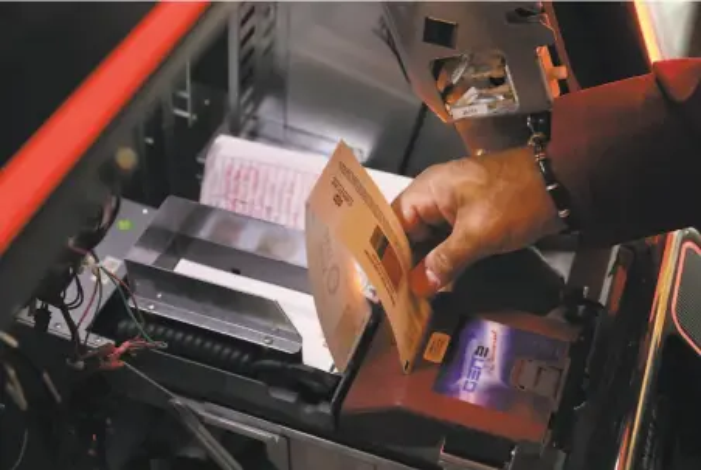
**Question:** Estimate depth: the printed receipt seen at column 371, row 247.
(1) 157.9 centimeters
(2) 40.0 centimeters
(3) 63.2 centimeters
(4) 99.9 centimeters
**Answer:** 4

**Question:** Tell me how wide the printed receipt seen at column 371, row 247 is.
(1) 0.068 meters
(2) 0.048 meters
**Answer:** 1

